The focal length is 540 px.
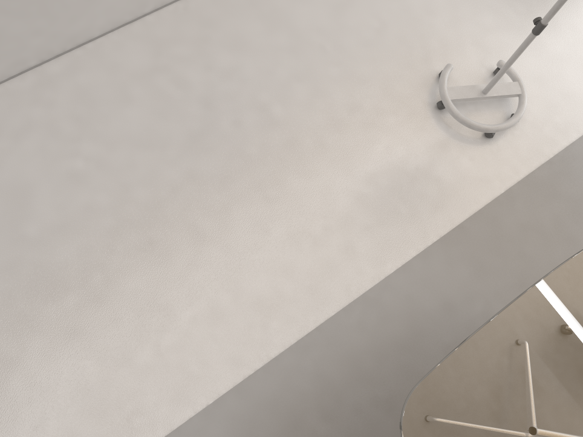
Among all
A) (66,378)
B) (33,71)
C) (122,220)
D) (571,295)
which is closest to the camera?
(571,295)

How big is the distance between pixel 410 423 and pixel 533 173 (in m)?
1.89

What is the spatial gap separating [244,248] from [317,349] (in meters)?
0.64

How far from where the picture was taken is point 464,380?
2029 millimetres

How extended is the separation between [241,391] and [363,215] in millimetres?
1135

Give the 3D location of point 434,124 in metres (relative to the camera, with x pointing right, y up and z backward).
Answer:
(0.86, 0.57, -3.23)

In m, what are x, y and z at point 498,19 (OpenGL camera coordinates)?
(1.37, 1.32, -3.55)

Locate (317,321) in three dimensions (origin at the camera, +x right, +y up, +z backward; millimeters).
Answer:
(135, -531, -2760)

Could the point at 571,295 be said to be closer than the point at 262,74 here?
Yes

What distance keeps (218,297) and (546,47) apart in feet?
8.74

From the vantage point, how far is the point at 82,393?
8.26ft

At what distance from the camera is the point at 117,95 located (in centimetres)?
304

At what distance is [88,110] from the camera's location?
2985 mm

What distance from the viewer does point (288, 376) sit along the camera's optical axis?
8.70ft

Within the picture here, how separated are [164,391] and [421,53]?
98.1 inches

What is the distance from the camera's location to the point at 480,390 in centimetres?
202

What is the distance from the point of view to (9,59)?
9.44 feet

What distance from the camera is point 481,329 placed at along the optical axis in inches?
82.7

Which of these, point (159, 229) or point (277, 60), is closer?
point (159, 229)

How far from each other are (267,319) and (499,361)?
114 cm

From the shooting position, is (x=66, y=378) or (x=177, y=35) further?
(x=177, y=35)

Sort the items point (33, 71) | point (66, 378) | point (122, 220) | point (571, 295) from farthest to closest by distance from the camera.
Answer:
point (33, 71)
point (122, 220)
point (66, 378)
point (571, 295)

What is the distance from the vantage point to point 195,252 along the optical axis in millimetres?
2800
